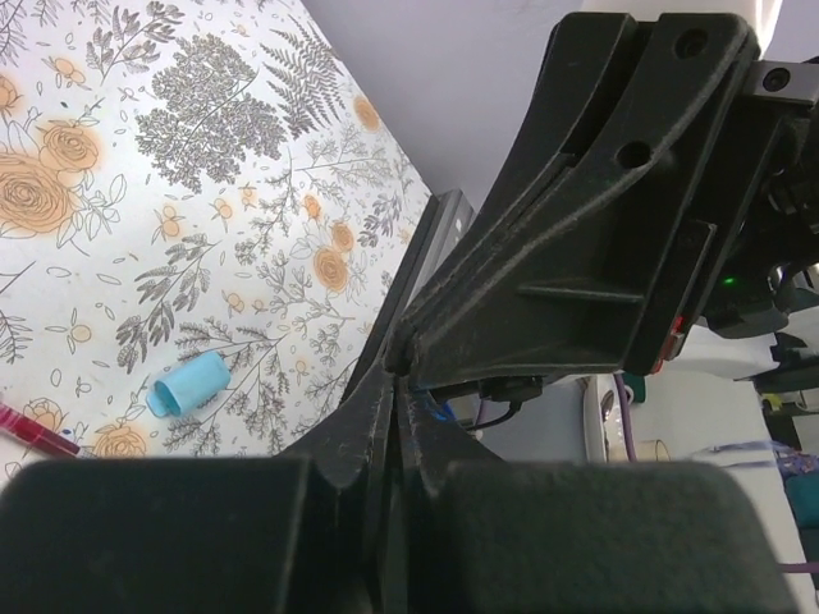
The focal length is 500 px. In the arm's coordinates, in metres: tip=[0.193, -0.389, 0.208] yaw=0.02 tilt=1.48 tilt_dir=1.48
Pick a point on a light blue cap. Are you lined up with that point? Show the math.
Light blue cap: pixel (177, 393)
Where the gripper would land if lowered vertically: (394, 372)
Gap right in the image ≈ 0.016 m, after correcting for the viewing angle (in raw pixels, the point is left of the landing spot)
Gap up in the image ≈ 0.039 m, after correcting for the viewing angle (in raw pixels, the point is below the landing spot)
Image right, in the arm's axes = (cos(yaw), sin(yaw)) = (cos(0.02), sin(0.02)) = (1.000, 0.020)
Image up, in the arm's axes = (-sin(yaw), cos(yaw)) = (-0.020, 1.000)
Move = gap right · image right + gap up · image up = 0.016 · (1.000, 0.020) + 0.039 · (-0.020, 1.000) = (0.015, 0.039) m
Goal = tip + move = (0.193, -0.389) + (0.015, 0.039) = (0.208, -0.350) m
Length of the move = √(0.015² + 0.039²) = 0.042 m
Lined up (within 0.02 m)? 0.042 ≥ 0.02, so no
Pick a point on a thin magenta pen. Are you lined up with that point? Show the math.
Thin magenta pen: pixel (21, 427)
Where the gripper would land if lowered vertically: (394, 372)
Gap right in the image ≈ -0.043 m
Gap up in the image ≈ 0.007 m, after correcting for the viewing angle (in raw pixels, the point is below the landing spot)
Image right, in the arm's axes = (cos(yaw), sin(yaw)) = (cos(0.02), sin(0.02)) = (1.000, 0.020)
Image up, in the arm's axes = (-sin(yaw), cos(yaw)) = (-0.020, 1.000)
Move = gap right · image right + gap up · image up = -0.043 · (1.000, 0.020) + 0.007 · (-0.020, 1.000) = (-0.043, 0.006) m
Goal = tip + move = (0.193, -0.389) + (-0.043, 0.006) = (0.150, -0.383) m
Length of the move = √((-0.043)² + 0.006²) = 0.043 m
Lined up (within 0.02 m)? 0.043 ≥ 0.02, so no
